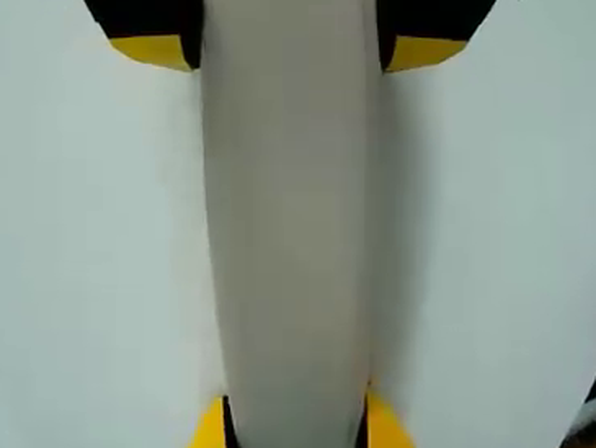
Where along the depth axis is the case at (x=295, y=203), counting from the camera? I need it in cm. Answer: 10.0cm
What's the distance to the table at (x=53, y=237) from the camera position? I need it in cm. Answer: 13.3cm
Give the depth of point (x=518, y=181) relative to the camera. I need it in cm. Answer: 13.5cm
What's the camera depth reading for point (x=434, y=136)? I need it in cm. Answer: 12.9cm
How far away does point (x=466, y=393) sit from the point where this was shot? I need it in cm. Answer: 16.3cm
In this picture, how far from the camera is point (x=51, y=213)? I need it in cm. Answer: 13.0cm
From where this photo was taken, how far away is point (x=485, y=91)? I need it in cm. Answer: 12.4cm
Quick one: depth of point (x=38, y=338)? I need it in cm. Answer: 14.6cm
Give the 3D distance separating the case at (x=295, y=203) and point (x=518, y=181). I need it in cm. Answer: 10.9cm
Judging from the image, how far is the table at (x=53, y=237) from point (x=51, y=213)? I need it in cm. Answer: 1.2cm
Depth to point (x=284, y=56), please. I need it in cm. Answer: 8.6cm
